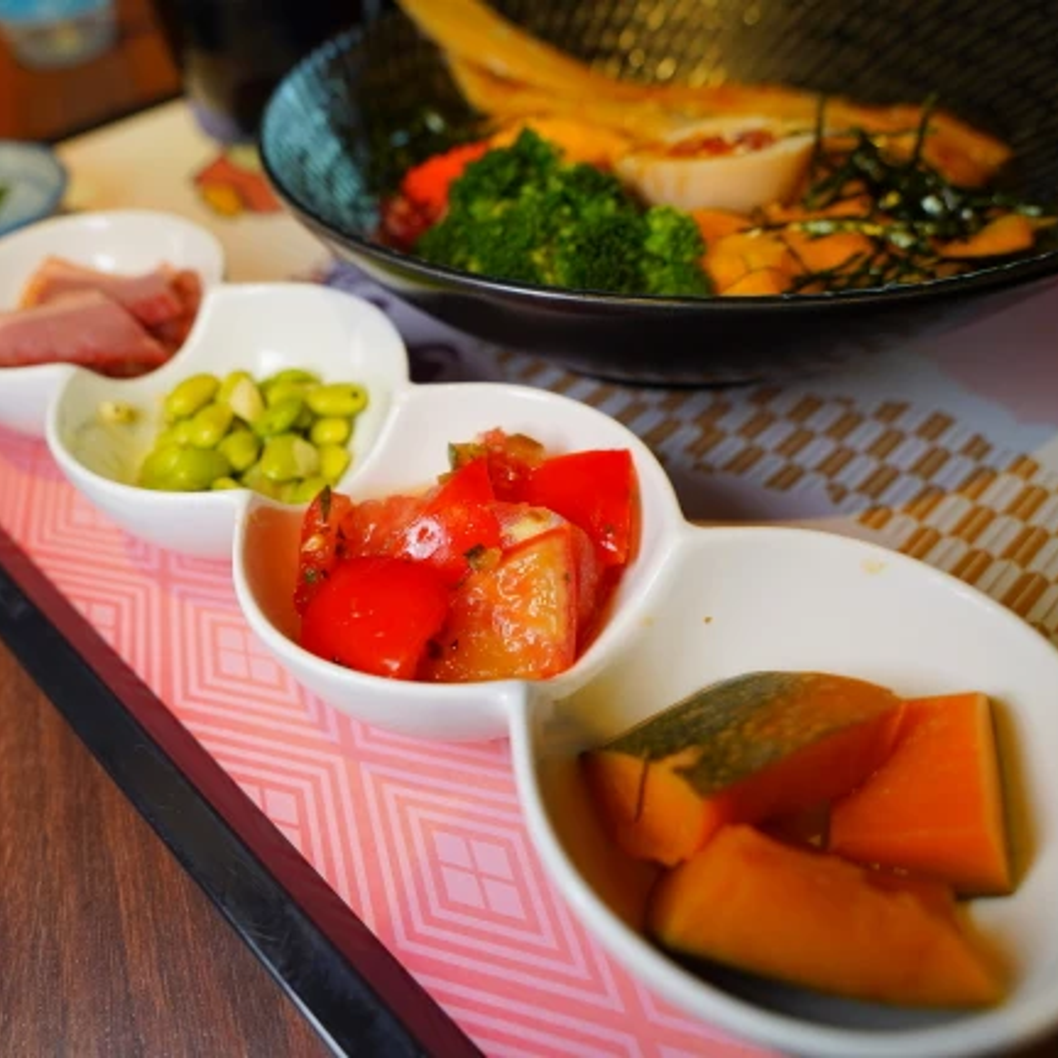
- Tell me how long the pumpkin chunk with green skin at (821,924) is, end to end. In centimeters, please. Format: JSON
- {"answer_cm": 4.1}
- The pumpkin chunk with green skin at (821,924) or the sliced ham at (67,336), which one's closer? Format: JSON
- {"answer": "pumpkin chunk with green skin"}
